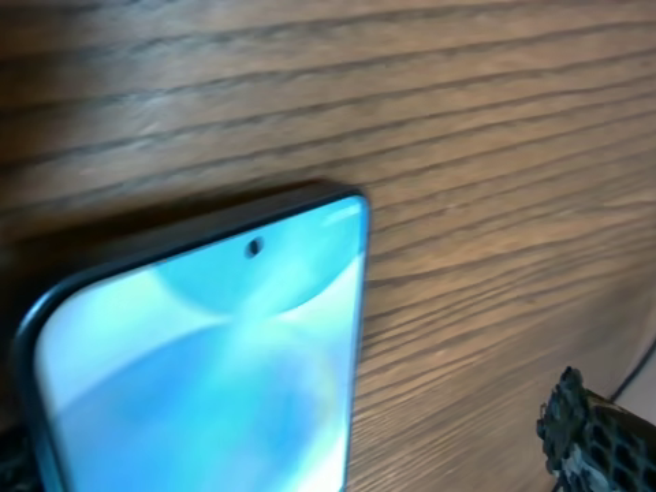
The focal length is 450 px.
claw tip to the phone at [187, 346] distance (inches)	1.3
